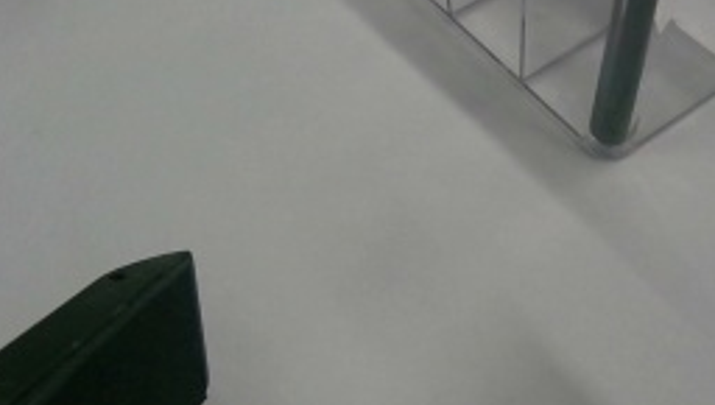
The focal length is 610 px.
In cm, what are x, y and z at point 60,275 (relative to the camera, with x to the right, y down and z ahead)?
(-9.2, 2.3, 20.3)

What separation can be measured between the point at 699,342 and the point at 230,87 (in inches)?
6.99

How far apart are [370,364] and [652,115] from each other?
0.355ft

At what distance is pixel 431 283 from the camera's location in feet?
0.568

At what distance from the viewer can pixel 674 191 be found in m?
0.171

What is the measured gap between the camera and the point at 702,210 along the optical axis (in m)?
0.166

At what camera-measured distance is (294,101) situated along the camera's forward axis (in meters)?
0.222

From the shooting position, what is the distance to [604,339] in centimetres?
15.3

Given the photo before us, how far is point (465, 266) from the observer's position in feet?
0.570

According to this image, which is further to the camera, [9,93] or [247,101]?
[9,93]

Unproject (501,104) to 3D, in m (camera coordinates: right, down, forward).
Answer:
(0.049, -0.033, 0.202)

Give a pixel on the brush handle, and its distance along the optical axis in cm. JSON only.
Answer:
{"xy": [624, 37], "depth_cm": 14.2}

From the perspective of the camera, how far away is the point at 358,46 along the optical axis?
231mm

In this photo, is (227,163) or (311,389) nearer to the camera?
(311,389)

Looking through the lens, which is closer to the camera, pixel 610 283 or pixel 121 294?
pixel 121 294

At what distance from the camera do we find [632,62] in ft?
0.479

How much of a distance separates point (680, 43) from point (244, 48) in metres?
0.157
